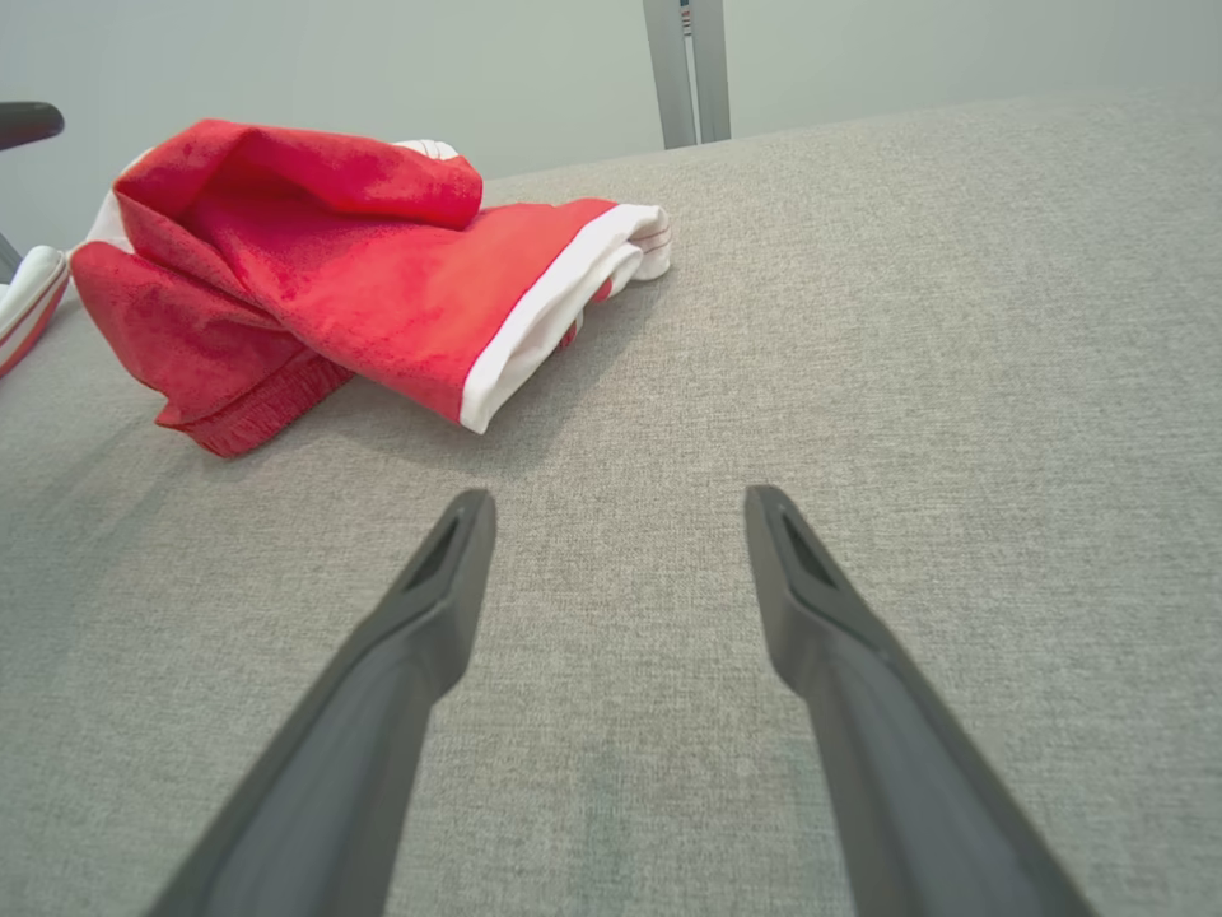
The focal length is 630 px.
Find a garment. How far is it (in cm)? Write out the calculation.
Location: (294, 263)
Edge pixels: (75, 274), (578, 322)
Apparent size = sqrt((578 - 75)^2 + (322 - 274)^2) = 505 px
Physical size ≈ 17.8 cm
Distance from the camera = focal length * physical size / apparent size = 630 * 17.8 / 505 = 22.2 cm
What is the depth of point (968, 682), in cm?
15.0
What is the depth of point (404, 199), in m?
0.259
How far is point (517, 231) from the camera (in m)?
0.253
